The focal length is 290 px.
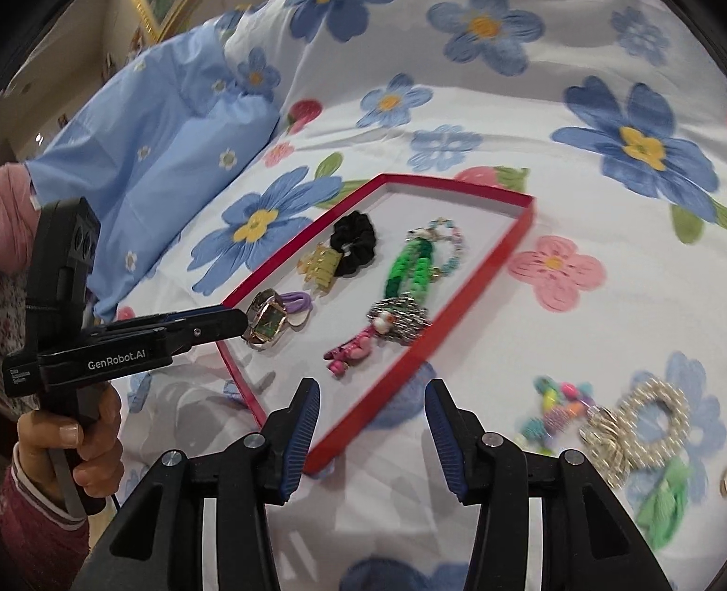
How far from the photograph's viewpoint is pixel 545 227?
8.83 inches

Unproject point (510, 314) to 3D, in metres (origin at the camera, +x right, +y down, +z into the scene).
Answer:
(0.104, 0.013, 0.186)

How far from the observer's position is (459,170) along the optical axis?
326 millimetres

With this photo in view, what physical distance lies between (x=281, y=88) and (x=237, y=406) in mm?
700

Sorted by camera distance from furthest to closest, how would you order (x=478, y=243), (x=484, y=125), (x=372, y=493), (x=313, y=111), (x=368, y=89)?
(x=313, y=111) > (x=368, y=89) > (x=484, y=125) > (x=478, y=243) > (x=372, y=493)

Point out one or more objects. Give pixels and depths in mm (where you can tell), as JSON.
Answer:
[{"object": "colourful bead bracelet", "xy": [558, 407]}, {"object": "red-rimmed shallow tray", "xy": [370, 400], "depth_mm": 159}, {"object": "purple hair tie", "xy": [300, 301]}, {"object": "green hair tie", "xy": [666, 505]}, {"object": "black scrunchie", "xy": [354, 242], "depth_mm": 290}, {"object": "watch", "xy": [267, 320], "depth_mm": 249}]

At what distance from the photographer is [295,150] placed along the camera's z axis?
21.00 inches

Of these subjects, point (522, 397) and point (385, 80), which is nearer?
point (522, 397)

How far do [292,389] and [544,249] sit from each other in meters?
0.239

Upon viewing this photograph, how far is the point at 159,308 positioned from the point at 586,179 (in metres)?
0.609

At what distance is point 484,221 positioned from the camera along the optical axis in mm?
259

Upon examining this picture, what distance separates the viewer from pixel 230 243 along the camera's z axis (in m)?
0.422

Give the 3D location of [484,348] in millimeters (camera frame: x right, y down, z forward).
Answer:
(80, 35, 177)

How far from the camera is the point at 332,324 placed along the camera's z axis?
0.804 ft

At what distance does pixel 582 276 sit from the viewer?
0.582 ft

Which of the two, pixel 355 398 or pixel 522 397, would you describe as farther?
pixel 355 398

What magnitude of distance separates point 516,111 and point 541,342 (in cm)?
36.8

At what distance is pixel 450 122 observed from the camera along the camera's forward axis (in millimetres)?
374
